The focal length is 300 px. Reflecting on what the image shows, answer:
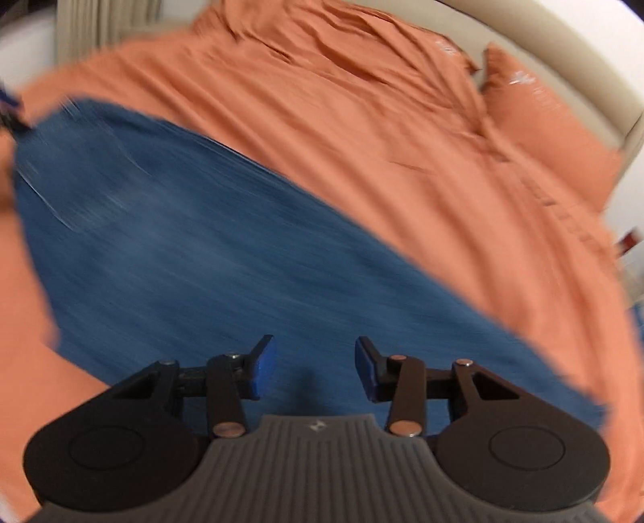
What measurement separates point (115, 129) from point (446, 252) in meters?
0.481

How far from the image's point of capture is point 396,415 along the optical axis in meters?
0.063

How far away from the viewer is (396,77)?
65.3 cm

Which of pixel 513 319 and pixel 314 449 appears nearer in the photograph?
pixel 314 449

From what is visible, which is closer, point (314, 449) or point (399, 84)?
point (314, 449)

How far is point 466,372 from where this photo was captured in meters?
0.081

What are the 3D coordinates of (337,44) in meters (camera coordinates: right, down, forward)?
(0.049, -0.613, 0.646)

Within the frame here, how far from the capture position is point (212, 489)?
0.127 feet

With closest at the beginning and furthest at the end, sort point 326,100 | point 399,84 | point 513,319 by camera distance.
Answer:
point 513,319, point 326,100, point 399,84

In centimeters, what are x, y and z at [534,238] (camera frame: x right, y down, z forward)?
(40.0, -6.2, 45.5)

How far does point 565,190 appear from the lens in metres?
0.676

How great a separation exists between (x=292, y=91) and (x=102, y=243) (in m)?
0.455

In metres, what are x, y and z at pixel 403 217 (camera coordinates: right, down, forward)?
(0.108, -0.069, 0.372)

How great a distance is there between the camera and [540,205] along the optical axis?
21.70 inches

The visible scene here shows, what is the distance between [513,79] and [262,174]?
3.084 feet

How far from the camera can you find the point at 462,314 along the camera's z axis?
1.032 ft

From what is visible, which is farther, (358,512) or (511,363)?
(511,363)

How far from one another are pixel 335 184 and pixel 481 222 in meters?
0.245

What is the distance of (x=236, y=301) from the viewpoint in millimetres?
254

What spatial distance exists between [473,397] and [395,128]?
0.566 meters

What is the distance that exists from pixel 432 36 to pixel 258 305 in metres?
1.017

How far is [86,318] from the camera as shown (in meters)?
0.182

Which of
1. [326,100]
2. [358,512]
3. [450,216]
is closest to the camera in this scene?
[358,512]
